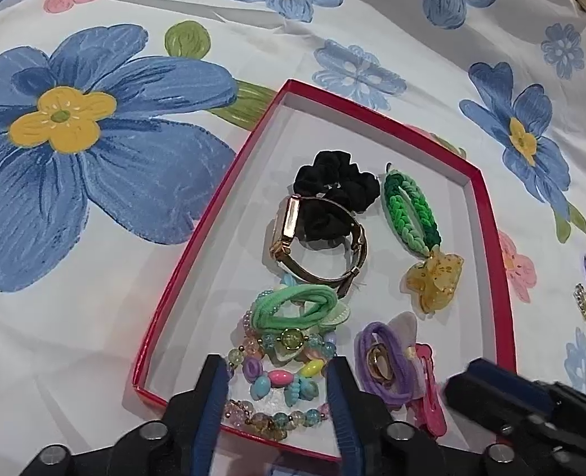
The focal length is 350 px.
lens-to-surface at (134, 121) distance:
23 centimeters
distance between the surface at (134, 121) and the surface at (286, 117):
13 centimeters
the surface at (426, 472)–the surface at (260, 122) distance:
24 centimeters
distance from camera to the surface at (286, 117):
29 centimeters
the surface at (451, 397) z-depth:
14 centimeters
